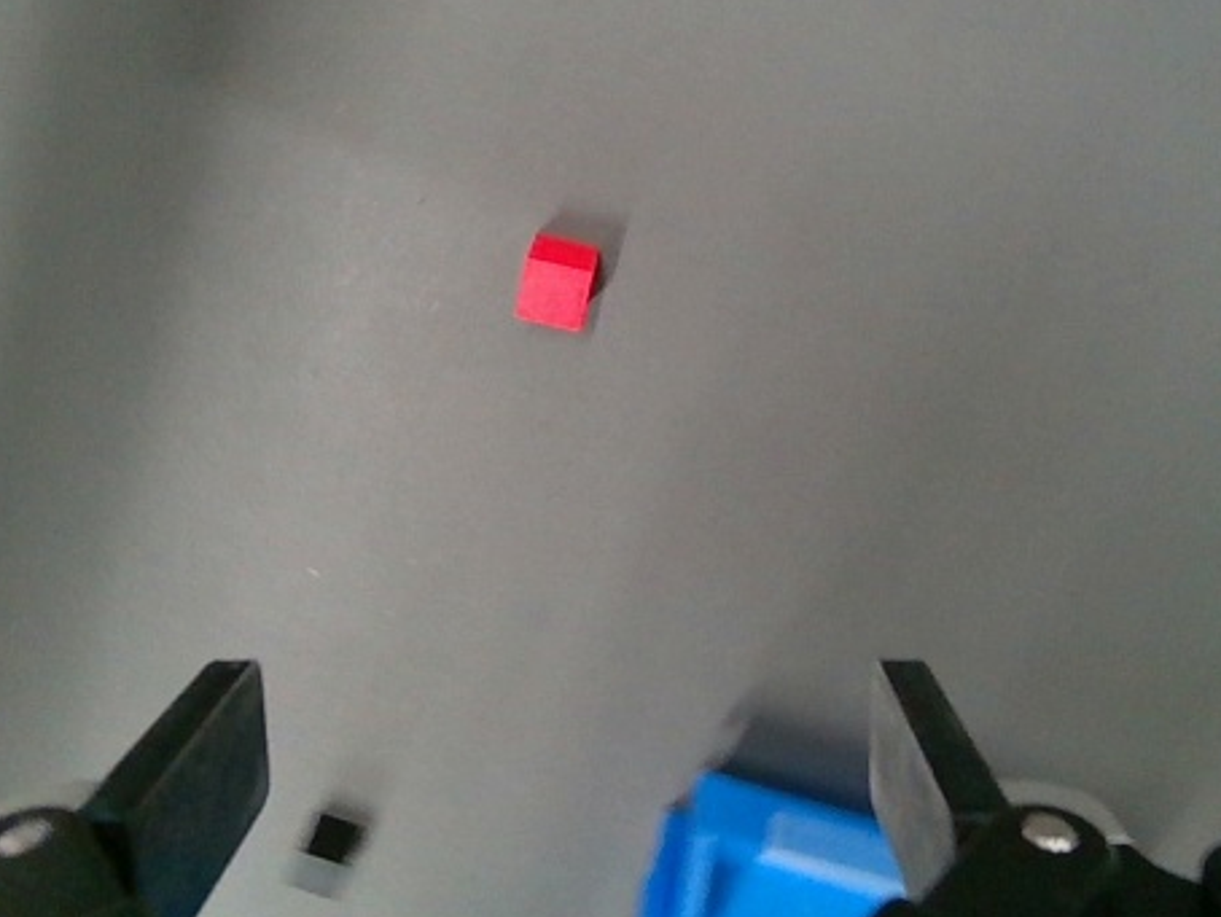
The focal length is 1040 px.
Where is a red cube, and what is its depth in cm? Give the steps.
Pixel: (558, 283)
Edge pixels: (548, 326), (569, 237)
Apparent span = sqrt((569 - 548)^2 + (326 - 237)^2) = 91 px
Physical span ≈ 4.9 cm
Depth = focal length * physical span / apparent span = 1040 * 4.9 / 91 = 56.0 cm
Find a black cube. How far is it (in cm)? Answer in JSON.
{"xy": [324, 845], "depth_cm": 71.4}
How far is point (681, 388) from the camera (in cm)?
59.6
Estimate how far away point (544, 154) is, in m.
0.553
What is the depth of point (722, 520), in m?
0.626
